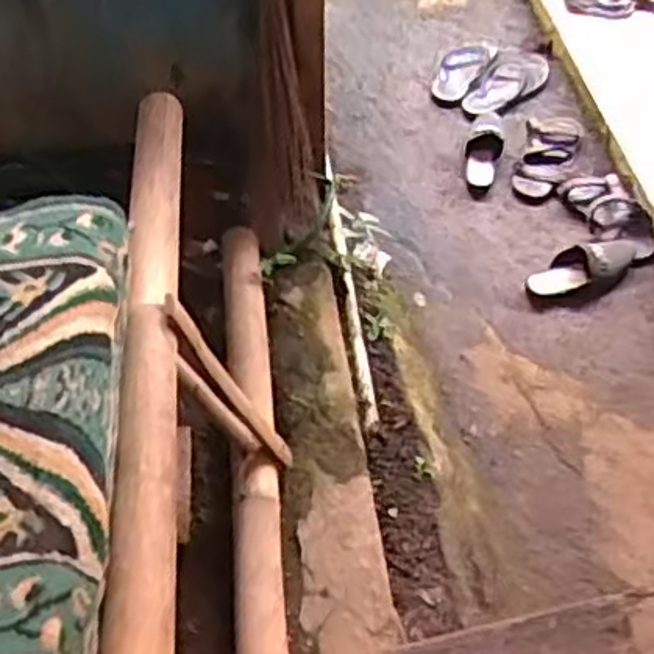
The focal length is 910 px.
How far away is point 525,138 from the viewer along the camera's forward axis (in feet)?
6.62

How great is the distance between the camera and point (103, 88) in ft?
5.37

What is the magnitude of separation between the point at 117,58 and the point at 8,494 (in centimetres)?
99.8

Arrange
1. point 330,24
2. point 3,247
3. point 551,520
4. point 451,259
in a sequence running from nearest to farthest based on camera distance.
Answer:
point 3,247 < point 551,520 < point 451,259 < point 330,24

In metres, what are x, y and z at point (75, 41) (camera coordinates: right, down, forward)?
(-0.432, -0.492, 1.565)

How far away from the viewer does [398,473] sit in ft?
4.70

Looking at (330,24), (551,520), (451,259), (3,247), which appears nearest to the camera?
(3,247)

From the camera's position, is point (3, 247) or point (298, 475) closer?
point (3, 247)

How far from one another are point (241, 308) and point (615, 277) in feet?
2.43

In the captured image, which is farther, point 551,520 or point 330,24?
point 330,24

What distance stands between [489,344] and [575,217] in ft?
1.25

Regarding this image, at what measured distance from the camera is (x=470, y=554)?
138.8 centimetres

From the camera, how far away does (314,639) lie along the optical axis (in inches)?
47.77

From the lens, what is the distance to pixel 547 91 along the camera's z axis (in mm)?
2126

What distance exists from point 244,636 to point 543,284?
0.90 m

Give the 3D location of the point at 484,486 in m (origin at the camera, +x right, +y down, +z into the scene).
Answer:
(0.257, 0.259, 1.484)

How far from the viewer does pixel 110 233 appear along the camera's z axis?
105.4 cm

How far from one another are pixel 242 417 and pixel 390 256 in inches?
24.22

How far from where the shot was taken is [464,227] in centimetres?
188.6

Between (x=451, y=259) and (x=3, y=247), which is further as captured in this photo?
(x=451, y=259)

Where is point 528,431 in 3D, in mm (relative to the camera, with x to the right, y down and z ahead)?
(347, 180, 1566)

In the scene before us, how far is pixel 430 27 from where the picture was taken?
7.464 feet

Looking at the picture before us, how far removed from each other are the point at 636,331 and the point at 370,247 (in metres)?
0.53
